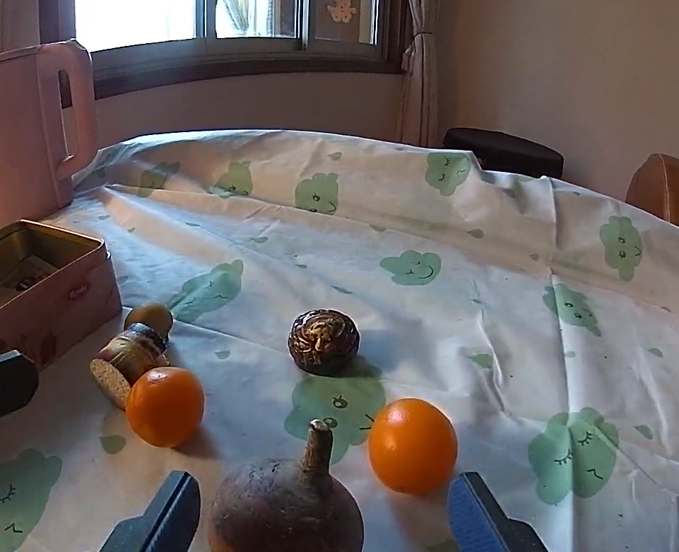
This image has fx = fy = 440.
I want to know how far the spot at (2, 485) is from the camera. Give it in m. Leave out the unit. 0.133
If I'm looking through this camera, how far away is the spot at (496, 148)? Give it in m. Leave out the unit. 1.847
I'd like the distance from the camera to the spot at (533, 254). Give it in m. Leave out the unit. 0.348
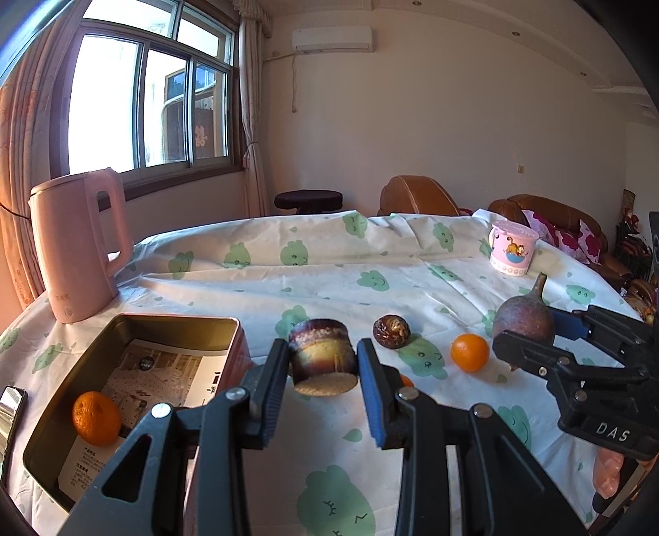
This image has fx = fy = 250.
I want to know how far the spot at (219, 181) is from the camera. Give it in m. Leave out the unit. 1.784
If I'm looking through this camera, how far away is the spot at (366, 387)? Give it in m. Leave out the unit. 0.092
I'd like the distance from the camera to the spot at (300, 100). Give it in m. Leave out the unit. 2.031
